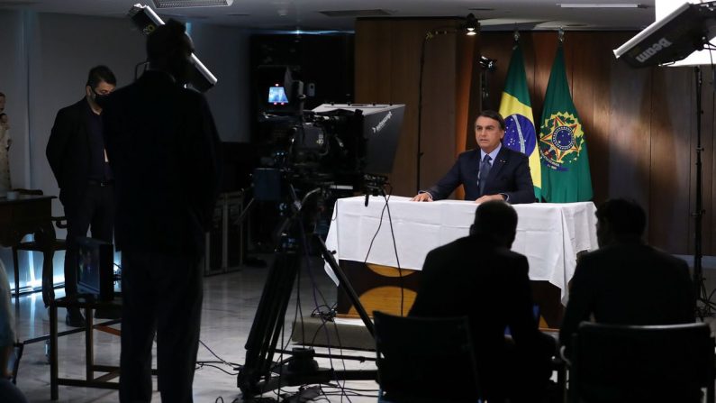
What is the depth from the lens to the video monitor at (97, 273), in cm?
489.8
